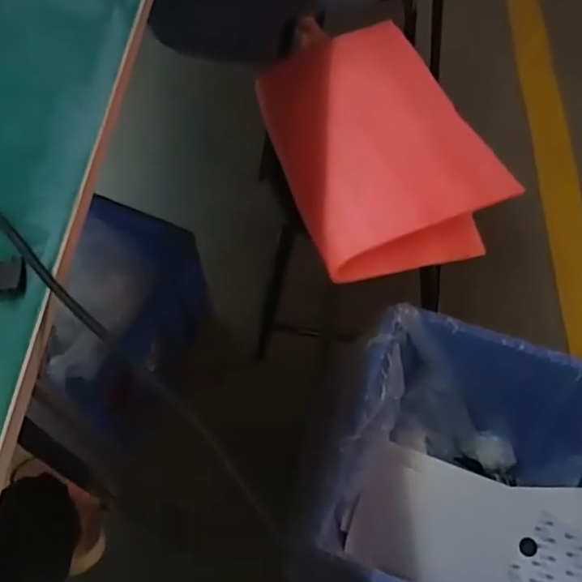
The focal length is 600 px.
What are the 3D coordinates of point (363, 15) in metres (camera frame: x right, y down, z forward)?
(0.174, -0.659, 1.436)

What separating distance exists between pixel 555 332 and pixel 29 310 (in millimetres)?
1253

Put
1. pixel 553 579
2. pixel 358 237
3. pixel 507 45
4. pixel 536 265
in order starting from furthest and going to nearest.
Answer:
pixel 507 45 > pixel 536 265 > pixel 553 579 > pixel 358 237

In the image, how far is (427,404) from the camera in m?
1.087

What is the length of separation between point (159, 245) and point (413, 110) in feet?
1.645

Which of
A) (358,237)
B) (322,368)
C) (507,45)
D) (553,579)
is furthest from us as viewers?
(507,45)

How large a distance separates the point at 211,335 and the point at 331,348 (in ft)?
1.275

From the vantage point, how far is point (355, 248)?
2.636 feet

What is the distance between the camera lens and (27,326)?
1.066 feet

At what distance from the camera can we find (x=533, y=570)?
0.999 m

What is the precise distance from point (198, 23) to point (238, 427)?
912 mm

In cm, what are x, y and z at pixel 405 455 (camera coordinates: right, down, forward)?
(19.9, 28.6, 104.1)

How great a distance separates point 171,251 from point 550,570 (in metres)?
0.838

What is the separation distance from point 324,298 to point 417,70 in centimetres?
48.7

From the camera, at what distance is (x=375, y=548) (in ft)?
3.310

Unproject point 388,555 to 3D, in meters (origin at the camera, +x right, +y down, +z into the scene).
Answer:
(0.165, 0.447, 1.012)

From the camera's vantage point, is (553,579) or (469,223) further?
(553,579)

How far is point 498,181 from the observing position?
82.4 cm

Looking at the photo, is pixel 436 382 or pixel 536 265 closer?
pixel 436 382

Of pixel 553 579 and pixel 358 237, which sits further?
pixel 553 579

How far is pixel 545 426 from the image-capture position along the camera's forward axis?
3.453 ft

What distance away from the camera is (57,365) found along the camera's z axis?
98.7cm

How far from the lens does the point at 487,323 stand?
1384mm
